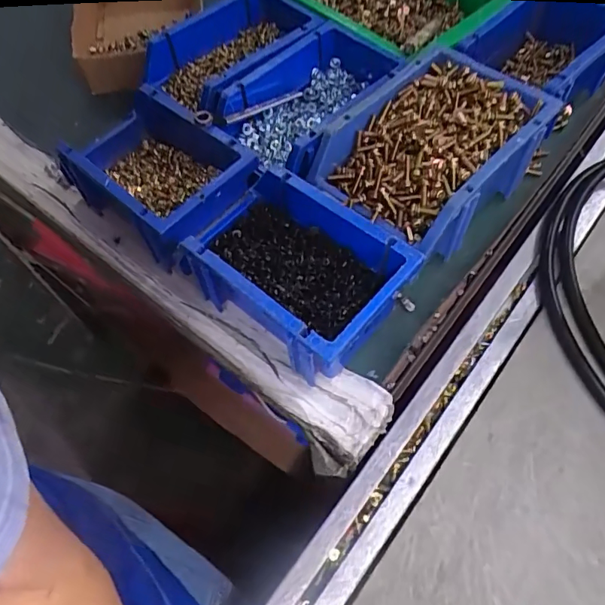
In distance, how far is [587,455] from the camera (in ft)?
1.132

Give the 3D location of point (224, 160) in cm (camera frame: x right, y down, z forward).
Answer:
(-6.4, -11.7, 40.0)

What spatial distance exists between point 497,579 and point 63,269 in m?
0.849

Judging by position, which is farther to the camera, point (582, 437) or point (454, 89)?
point (454, 89)

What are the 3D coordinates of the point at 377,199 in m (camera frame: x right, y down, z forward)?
(0.058, -0.079, 0.375)

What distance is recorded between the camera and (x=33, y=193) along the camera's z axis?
1.533 feet

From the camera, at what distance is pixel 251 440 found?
2.312 ft

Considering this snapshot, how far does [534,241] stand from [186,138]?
0.319 m

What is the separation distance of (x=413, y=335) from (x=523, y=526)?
0.482 feet

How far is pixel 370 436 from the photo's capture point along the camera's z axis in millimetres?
335

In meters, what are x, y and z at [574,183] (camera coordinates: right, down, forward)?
(0.254, -0.111, 0.454)

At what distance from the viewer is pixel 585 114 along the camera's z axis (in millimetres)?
478

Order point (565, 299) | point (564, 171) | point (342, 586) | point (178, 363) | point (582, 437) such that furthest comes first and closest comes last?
point (178, 363) → point (564, 171) → point (565, 299) → point (582, 437) → point (342, 586)

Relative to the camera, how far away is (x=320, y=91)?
0.480 meters

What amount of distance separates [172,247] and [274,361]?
4.43 inches

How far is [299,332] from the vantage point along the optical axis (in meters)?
0.299

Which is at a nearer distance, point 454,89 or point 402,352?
point 402,352

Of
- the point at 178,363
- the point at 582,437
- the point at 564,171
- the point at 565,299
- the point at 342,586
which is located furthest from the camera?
the point at 178,363

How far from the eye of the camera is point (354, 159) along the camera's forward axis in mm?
398

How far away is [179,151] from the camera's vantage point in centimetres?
44.1

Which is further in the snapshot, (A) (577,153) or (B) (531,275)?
(A) (577,153)

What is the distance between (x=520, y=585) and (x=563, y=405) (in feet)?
0.425

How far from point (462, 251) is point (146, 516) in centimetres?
38.7
